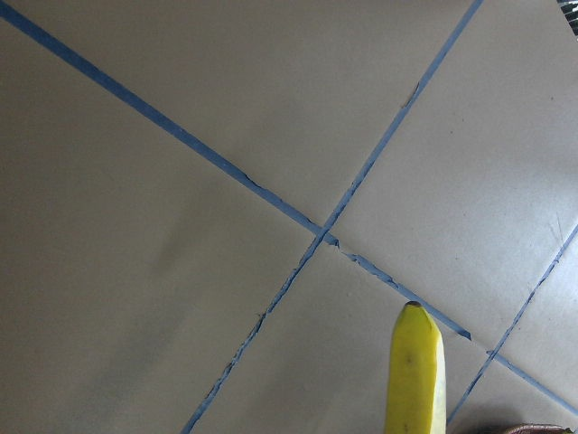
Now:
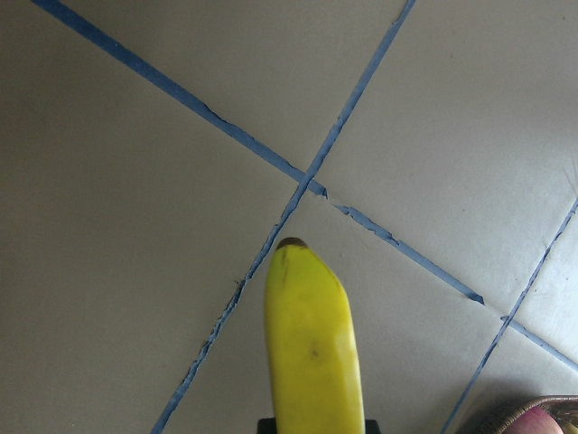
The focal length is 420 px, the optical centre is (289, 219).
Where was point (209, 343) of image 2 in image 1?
[232, 364]
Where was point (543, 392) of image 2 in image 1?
[523, 420]
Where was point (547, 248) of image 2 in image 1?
[531, 292]
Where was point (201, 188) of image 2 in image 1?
[237, 239]
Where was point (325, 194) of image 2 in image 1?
[337, 245]
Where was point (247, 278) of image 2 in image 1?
[268, 312]
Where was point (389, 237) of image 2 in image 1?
[390, 280]
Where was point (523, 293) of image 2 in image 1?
[507, 331]
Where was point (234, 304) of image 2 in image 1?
[255, 333]
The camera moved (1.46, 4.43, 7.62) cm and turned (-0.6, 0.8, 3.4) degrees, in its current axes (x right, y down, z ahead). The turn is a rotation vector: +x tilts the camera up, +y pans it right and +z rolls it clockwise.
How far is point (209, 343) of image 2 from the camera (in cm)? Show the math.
In image 1: (232, 364)
Lens distortion: small
Corrected for the turn = (232, 364) rotated by (0.6, -0.8, -3.4) degrees = (235, 363)
Disparity in x = 235 - 209 = 26 px
Pixels from centre = 235 - 289 = -54 px
Depth = (focal length * move right - pixels from centre * move ahead) / disparity = (420 * 1.46 - (-54) * 7.62) / 26 = (613.2 - (-411.48)) / 26 = 1024.68 / 26 = 39.4 cm
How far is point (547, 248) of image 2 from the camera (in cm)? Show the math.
In image 1: (531, 292)
Lens distortion: small
Corrected for the turn = (531, 292) rotated by (0.6, -0.8, -3.4) degrees = (527, 273)
Disparity in y = 273 - 248 = 25 px
Pixels from centre = 273 - 219 = 54 px
Depth = (focal length * move down - pixels from centre * move ahead) / disparity = (420 * 4.43 - 54 * 7.62) / 25 = (1860.6 - 411.48) / 25 = 1449.12 / 25 = 58.0 cm
